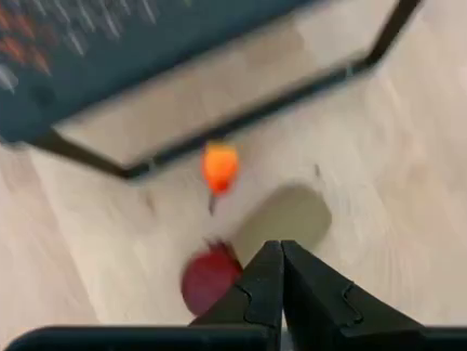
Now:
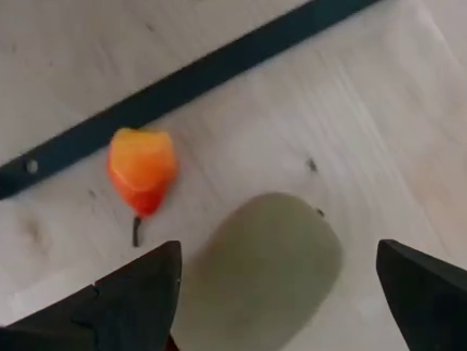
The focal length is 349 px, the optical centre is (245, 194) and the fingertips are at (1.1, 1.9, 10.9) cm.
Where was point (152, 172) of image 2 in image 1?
[225, 168]
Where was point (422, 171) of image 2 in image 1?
[383, 179]
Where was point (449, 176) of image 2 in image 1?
[399, 182]
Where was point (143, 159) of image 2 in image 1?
[220, 160]
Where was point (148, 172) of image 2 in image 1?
[223, 168]
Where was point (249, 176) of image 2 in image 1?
[279, 173]
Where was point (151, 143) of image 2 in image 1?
[226, 150]
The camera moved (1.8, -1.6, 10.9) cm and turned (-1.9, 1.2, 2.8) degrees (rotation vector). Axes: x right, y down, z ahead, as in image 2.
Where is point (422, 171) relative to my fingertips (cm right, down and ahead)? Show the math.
In image 1: (383, 179)
Lens distortion: small
Corrected for the turn = (383, 179) rotated by (1.9, -1.2, -2.8) degrees = (374, 161)
Shift in x = 374 − 422 = -48 px
Pixels from centre = 374 − 245 = 129 px
Depth = (focal length × move right − pixels from centre × move ahead) / shift = (349 × 1.8 − 129 × 10.9) / (-48) = (628.2 − 1406.1) / (-48) = -777.9 / (-48) = 16.2 cm
Right of the camera = (x − centre x) × depth / focal length = (422 − 245) × 16.2 / 349 = 8.2 cm
Down from the camera = (y − centre y) × depth / focal length = (171 − 194) × 16.2 / 349 = -1.1 cm
From the fingertips = (right, down, depth) − fingertips = (8.2, -1.1, 16.2) − (1.1, 1.9, 10.9) = (7.1, -3.0, 5.3) cm
Between the fingers? no
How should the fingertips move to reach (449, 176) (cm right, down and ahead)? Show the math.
In image 1: (399, 182)
Lens distortion: small
Corrected for the turn = (399, 182) rotated by (1.9, -1.2, -2.8) degrees = (390, 163)
Shift in x = 390 − 449 = -59 px
Pixels from centre = 390 − 245 = 145 px
Depth = (focal length × move right − pixels from centre × move ahead) / shift = (349 × 1.8 − 145 × 10.9) / (-59) = (628.2 − 1580.5) / (-59) = -952.3 / (-59) = 16.1 cm
Right of the camera = (x − centre x) × depth / focal length = (449 − 245) × 16.1 / 349 = 9.4 cm
Down from the camera = (y − centre y) × depth / focal length = (176 − 194) × 16.1 / 349 = -0.8 cm
From the fingertips = (right, down, depth) − fingertips = (9.4, -0.8, 16.1) − (1.1, 1.9, 10.9) = (8.3, -2.7, 5.2) cm
Between the fingers? no
